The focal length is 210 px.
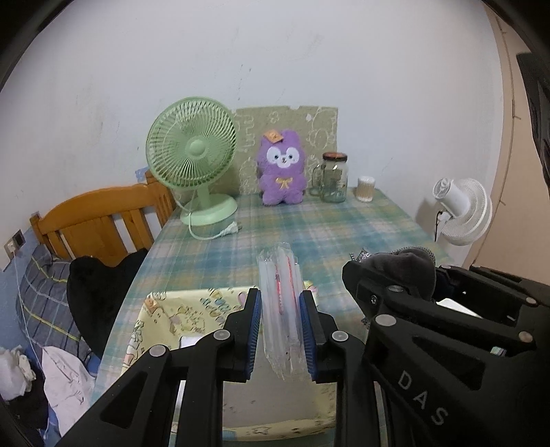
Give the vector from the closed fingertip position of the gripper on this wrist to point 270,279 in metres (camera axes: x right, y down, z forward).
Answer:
(-0.004, -0.009, 0.011)

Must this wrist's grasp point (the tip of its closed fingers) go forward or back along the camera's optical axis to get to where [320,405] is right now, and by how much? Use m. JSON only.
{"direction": "forward", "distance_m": 0.052}

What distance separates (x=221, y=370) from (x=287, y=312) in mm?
64

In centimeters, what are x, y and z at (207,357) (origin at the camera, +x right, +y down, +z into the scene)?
(-2.5, 4.1, 6.3)

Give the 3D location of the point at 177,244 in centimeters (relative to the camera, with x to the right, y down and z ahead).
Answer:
(-23.7, 1.1, 46.2)

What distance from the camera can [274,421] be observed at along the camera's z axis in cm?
16.9

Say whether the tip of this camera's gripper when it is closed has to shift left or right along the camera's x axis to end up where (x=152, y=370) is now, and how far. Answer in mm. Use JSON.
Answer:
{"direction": "left", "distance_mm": 42}

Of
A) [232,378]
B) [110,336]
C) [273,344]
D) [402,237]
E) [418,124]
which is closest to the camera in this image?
[232,378]

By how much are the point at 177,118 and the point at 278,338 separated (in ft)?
1.419

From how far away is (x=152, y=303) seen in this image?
0.207m

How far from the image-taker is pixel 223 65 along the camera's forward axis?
0.434 metres

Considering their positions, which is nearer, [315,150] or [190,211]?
[190,211]

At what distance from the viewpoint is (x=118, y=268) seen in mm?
704

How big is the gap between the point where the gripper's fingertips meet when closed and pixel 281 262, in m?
0.030

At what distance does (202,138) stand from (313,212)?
33.5 centimetres

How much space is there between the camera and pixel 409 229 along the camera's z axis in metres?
0.468

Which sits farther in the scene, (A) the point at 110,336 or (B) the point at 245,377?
(A) the point at 110,336

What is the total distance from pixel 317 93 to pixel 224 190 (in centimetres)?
42.8

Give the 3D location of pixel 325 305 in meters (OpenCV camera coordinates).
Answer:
(0.073, 0.100, 0.310)

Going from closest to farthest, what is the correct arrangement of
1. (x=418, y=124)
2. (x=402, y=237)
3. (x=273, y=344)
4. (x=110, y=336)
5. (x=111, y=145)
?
(x=273, y=344) → (x=110, y=336) → (x=402, y=237) → (x=111, y=145) → (x=418, y=124)

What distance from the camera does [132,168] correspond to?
1.829 ft

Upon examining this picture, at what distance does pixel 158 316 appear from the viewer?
212 millimetres

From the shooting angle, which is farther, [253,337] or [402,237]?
[402,237]

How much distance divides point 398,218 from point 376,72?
48.8 cm

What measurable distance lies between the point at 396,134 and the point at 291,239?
0.561m

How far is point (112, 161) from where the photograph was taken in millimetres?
526

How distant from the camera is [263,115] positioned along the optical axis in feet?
1.784
